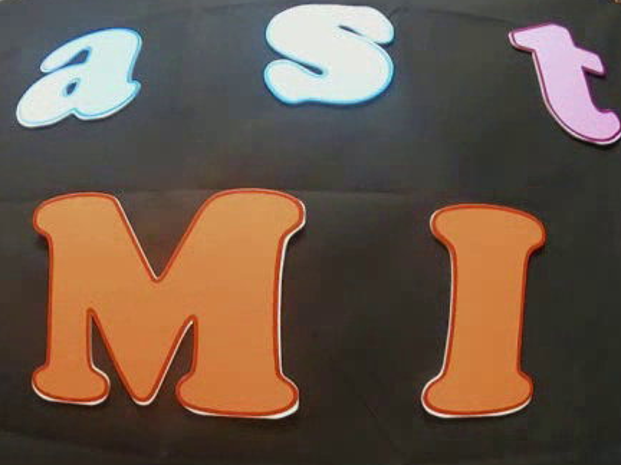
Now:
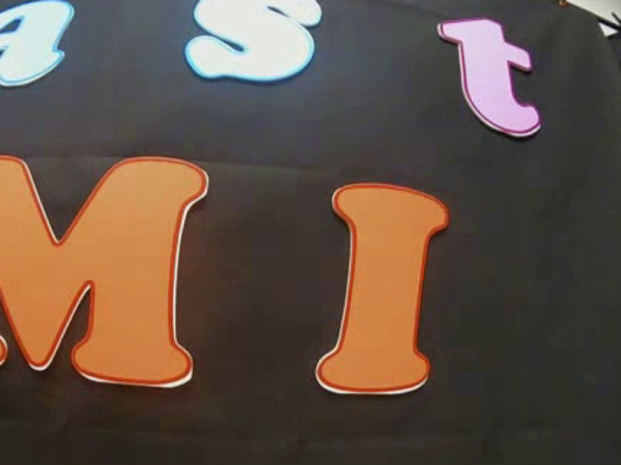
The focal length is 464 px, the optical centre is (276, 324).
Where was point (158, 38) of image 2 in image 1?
[234, 64]
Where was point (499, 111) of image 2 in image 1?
[581, 119]
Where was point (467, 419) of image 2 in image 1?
[569, 438]
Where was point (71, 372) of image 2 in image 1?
[175, 406]
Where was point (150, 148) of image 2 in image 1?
[242, 179]
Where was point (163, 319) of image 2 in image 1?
[268, 351]
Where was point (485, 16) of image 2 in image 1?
[551, 21]
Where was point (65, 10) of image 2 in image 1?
[133, 39]
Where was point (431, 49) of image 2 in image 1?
[507, 60]
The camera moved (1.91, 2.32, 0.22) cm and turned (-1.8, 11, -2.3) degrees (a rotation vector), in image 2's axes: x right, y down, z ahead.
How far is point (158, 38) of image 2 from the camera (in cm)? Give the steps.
In image 1: (234, 64)
Lens distortion: too large to triangulate
Depth ≈ 52.1 cm
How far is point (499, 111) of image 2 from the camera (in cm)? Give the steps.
In image 1: (581, 119)
Lens distortion: too large to triangulate
Depth ≈ 59.7 cm
